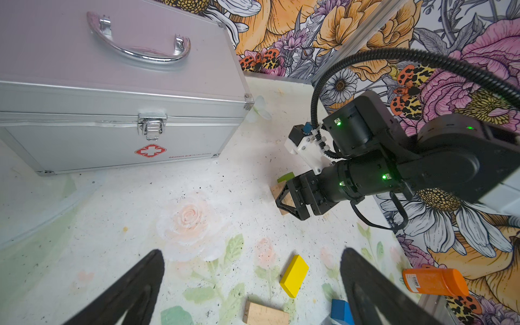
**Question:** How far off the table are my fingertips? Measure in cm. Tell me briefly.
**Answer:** The tool tip's height over the table is 22.9 cm.

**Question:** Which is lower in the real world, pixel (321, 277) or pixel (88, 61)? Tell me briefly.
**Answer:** Of pixel (321, 277) and pixel (88, 61), pixel (321, 277) is lower.

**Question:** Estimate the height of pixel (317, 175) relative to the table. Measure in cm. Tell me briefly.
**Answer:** Measured up from the table, pixel (317, 175) is at 12.5 cm.

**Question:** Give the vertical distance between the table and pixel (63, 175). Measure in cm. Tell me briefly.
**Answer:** Measured up from the table, pixel (63, 175) is at 0.0 cm.

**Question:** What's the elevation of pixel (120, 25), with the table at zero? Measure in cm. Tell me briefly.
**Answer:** Relative to the table, the height of pixel (120, 25) is 16.3 cm.

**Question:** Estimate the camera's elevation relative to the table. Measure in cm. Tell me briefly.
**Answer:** The camera is 32.3 cm above the table.

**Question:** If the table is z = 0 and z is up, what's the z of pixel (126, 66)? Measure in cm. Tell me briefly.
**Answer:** Pixel (126, 66) is 16.0 cm above the table.

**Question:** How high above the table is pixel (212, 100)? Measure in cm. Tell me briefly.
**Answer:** Measured up from the table, pixel (212, 100) is at 15.9 cm.

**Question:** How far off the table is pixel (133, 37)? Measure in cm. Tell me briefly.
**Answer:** Pixel (133, 37) is 16.4 cm above the table.

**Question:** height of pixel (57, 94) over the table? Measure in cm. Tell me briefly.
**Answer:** Pixel (57, 94) is 15.2 cm above the table.

